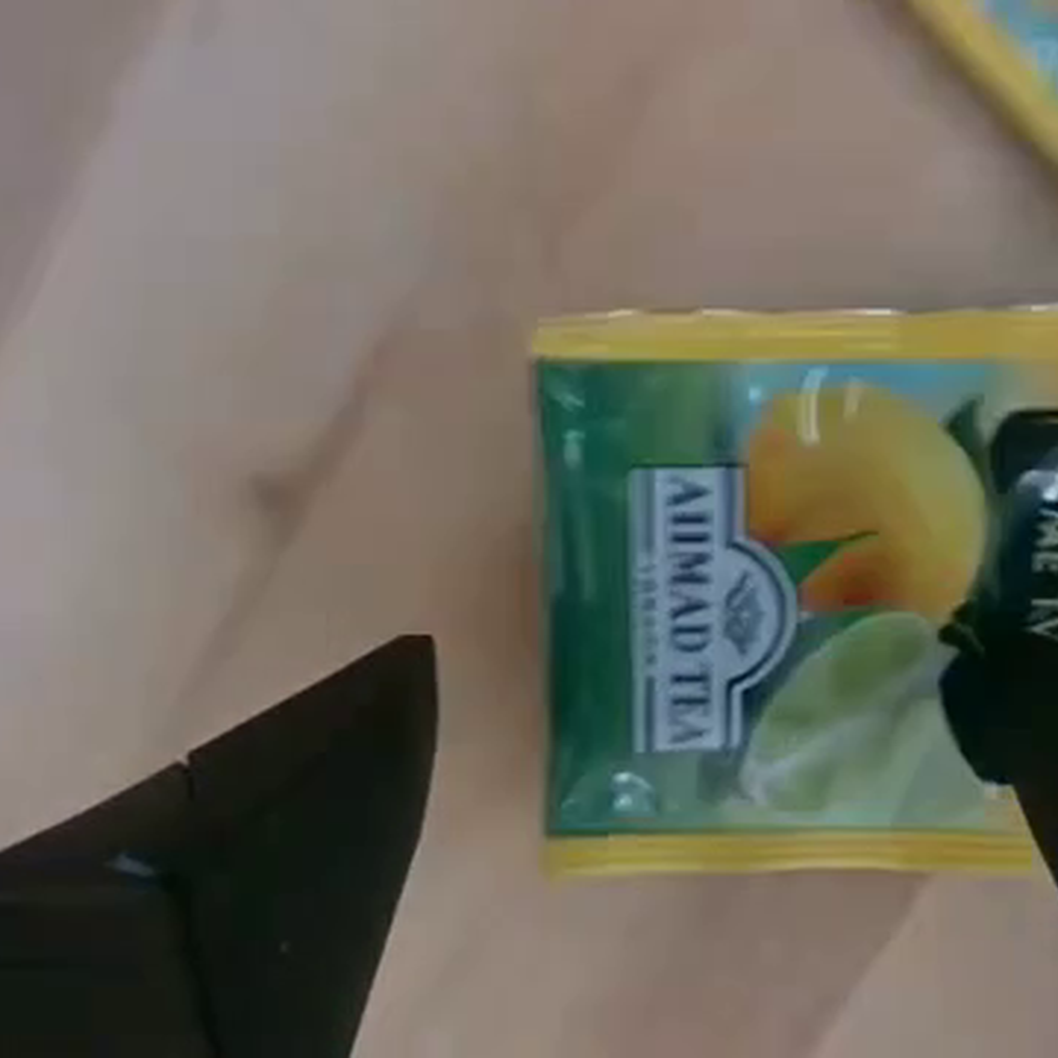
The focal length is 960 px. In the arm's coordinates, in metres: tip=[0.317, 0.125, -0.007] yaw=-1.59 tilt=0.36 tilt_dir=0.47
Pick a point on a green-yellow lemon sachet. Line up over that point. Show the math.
Green-yellow lemon sachet: pixel (853, 483)
Spot straight below the gripper: (743, 690)
Offset right in the picture ≈ 0.013 m
Offset up in the picture ≈ 0.023 m
Picture right, in the arm's axes = (cos(yaw), sin(yaw)) = (cos(-1.59), sin(-1.59)) = (-0.019, -1.000)
Picture up, in the arm's axes = (-sin(yaw), cos(yaw)) = (1.000, -0.019)
Move = offset right × picture right + offset up × picture up = 0.013 × (-0.019, -1.000) + 0.023 × (1.000, -0.019) = (0.023, -0.013) m
New position = tip + move = (0.317, 0.125) + (0.023, -0.013) = (0.340, 0.112) m
Distance to move = √(0.023² + (-0.013)²) = 0.026 m
Lined up before the move (within 0.02 m)? 0.026 ≥ 0.02, so no
